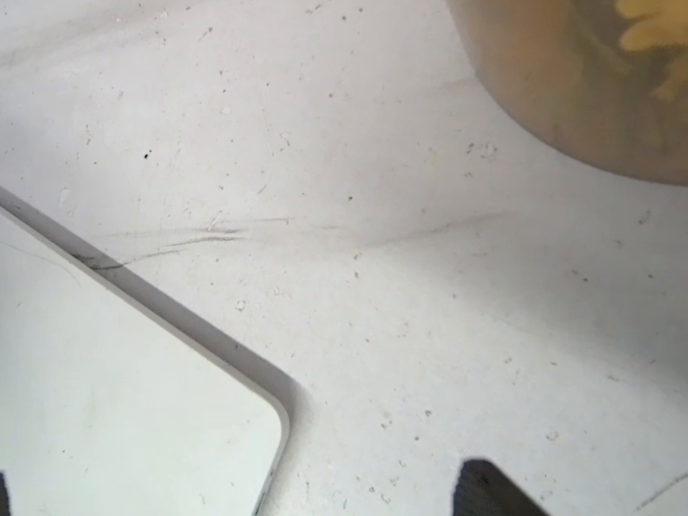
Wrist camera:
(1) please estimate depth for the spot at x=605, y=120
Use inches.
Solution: 6.0
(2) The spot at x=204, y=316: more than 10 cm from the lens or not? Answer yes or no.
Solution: yes
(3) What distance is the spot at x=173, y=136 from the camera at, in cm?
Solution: 24.3
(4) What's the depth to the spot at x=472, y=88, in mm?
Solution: 208
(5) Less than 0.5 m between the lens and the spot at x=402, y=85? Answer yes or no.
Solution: yes
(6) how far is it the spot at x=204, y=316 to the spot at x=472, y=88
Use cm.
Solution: 13.7
